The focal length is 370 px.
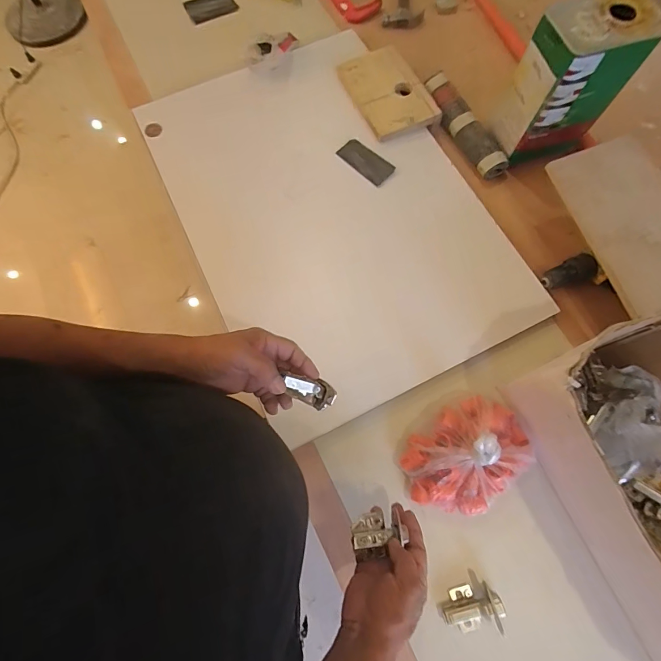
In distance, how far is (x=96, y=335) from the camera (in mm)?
381

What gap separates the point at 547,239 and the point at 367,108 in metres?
0.438

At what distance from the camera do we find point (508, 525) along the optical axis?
55.8 cm

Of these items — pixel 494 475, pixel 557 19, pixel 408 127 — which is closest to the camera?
pixel 494 475

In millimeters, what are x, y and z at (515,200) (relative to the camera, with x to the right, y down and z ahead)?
(365, -257, 731)

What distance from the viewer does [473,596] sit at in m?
0.510

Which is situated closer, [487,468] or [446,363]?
[487,468]

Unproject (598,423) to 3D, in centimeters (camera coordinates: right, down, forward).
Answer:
(39.0, 13.5, 53.9)

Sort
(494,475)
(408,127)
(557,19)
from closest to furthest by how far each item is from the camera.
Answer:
1. (494,475)
2. (557,19)
3. (408,127)

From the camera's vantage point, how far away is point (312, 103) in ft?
2.495

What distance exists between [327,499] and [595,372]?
0.455 m

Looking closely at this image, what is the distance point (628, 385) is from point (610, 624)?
338 millimetres

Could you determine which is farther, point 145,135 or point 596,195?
point 145,135

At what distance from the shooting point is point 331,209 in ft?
2.433

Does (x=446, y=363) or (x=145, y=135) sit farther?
(x=145, y=135)

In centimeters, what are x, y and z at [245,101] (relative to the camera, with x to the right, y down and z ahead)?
(-17.6, -47.6, 76.9)

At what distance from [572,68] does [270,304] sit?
0.647 metres

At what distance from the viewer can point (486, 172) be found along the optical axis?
70.7cm

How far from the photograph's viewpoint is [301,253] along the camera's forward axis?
791 millimetres

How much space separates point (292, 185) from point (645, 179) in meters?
0.613

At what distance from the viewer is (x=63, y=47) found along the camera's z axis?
175.6cm

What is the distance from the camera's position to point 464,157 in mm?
738

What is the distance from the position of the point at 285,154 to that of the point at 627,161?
1.997 ft
